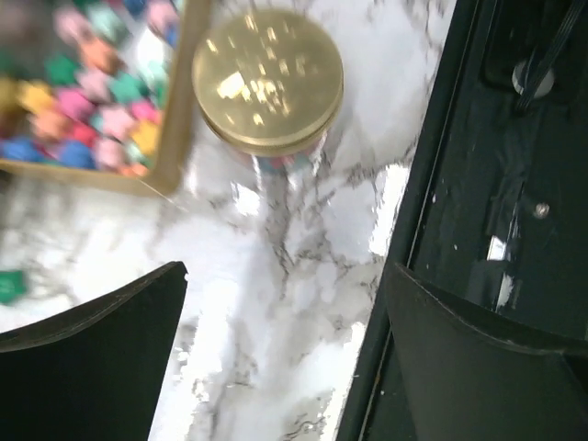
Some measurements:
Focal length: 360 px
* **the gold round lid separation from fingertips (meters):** 0.111
